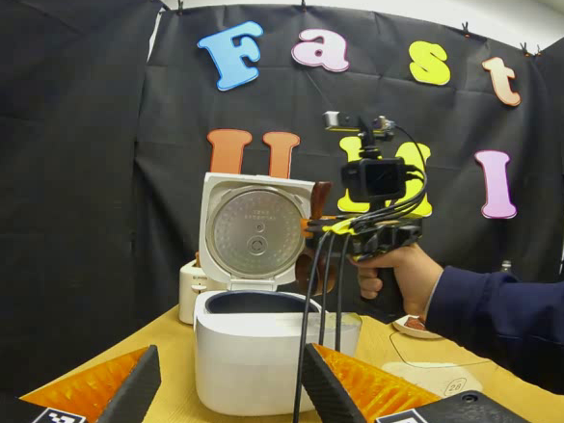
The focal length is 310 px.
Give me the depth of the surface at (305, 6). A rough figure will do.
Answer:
It's roughly 107cm from the lens.
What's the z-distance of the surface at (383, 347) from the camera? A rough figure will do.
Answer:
The surface at (383, 347) sits about 65cm away.
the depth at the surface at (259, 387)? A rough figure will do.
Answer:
Somewhere near 33cm.
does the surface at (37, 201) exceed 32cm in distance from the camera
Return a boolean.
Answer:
True
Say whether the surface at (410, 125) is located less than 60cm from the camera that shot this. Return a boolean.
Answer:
False
